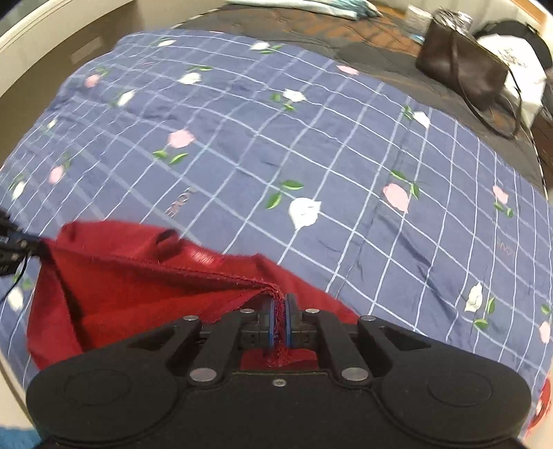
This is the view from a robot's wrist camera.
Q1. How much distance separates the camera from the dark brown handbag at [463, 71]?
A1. 20.1 in

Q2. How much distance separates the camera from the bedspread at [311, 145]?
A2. 15.8 in

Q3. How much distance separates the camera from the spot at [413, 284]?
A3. 12.9 in

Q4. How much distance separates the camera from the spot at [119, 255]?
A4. 12.5 in

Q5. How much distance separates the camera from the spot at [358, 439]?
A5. 1.4 in

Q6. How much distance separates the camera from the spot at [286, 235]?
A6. 13.8 in

